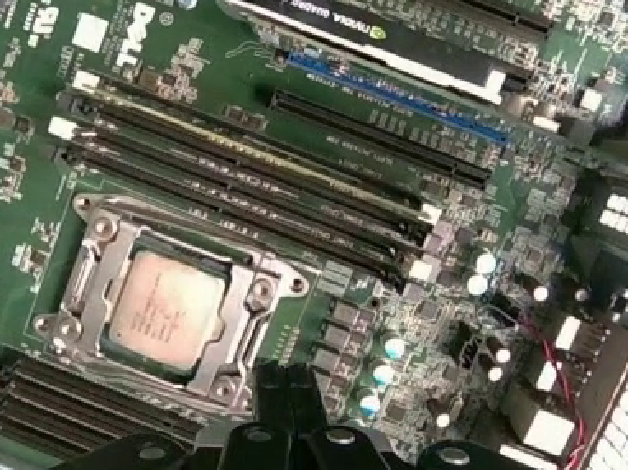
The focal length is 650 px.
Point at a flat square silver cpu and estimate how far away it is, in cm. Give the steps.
Location: (175, 306)
Opposite edges: (151, 360), (186, 263)
Size in the image = √((186 − 151)² + (360 − 263)²) = 103 px
True size ≈ 4.5 cm
Distance from the camera = focal length × true size ÷ size in the image = 650 × 4.5 ÷ 103 = 28.4 cm
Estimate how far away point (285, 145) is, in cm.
26.7
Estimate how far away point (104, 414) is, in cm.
28.2
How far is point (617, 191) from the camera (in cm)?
24.6
